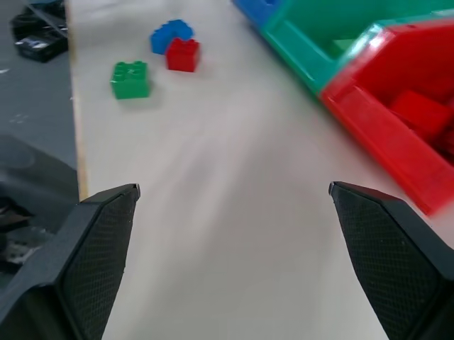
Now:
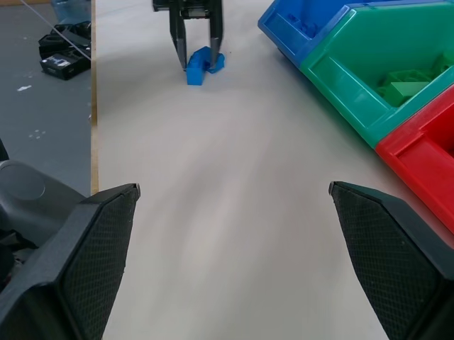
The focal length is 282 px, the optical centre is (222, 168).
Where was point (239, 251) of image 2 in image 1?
[204, 182]
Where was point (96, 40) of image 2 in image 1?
[72, 14]
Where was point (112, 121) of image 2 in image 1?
[92, 86]
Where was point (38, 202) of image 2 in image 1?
[28, 170]
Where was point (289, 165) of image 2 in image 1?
[249, 116]
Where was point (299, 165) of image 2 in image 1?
[258, 115]
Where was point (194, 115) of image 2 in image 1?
[166, 78]
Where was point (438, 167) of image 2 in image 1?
[365, 106]
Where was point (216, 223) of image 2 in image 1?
[185, 163]
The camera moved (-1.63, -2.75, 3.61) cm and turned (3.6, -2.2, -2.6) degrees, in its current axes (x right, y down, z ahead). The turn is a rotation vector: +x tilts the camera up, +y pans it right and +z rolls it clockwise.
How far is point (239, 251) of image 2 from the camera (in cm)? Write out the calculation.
In image 1: (204, 182)
Lens distortion: small
Corrected for the turn = (204, 182) rotated by (-3.6, 2.2, 2.6) degrees = (214, 199)
Disparity in y = 199 − 251 = -52 px
Pixels from centre = 199 − 168 = 31 px
Depth = (focal length × move down − pixels from centre × move ahead) ÷ disparity = (282 × (-2.75) − 31 × 3.61) ÷ (-52) = (-775.5 − 111.91) ÷ (-52) = -887.41 ÷ (-52) = 17.1 cm
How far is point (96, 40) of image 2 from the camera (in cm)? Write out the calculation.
In image 1: (72, 14)
Lens distortion: small
Corrected for the turn = (72, 14) rotated by (-3.6, 2.2, 2.6) degrees = (96, 33)
Disparity in y = 33 − 40 = -7 px, too small to triangulate
Depth ≈ 37.6 cm
